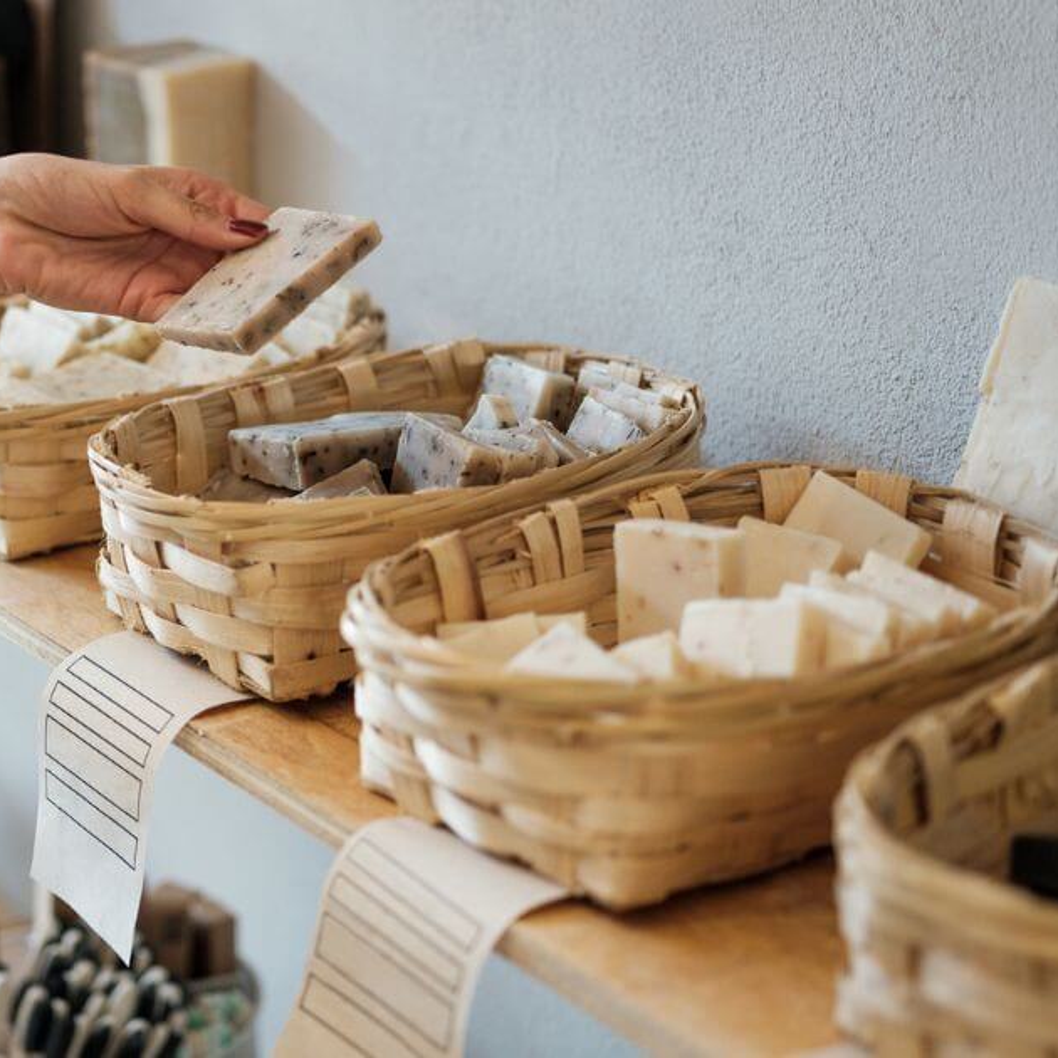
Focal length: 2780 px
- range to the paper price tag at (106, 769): 1.010 metres
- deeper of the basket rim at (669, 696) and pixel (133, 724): pixel (133, 724)
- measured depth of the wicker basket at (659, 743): 0.814 metres
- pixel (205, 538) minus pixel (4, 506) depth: -0.176 metres
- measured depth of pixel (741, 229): 1.138 metres
